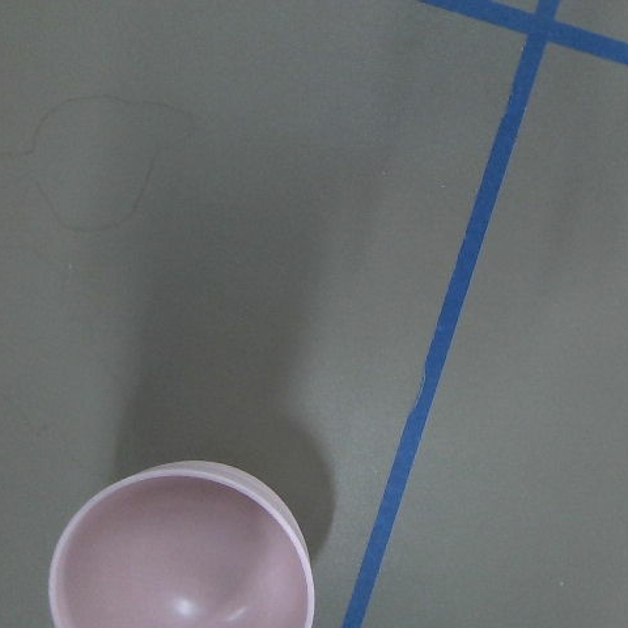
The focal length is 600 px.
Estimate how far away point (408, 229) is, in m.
0.313
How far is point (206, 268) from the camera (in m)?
0.316
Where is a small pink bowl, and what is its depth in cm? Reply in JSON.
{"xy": [178, 555], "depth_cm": 32.3}
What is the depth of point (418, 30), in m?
0.303
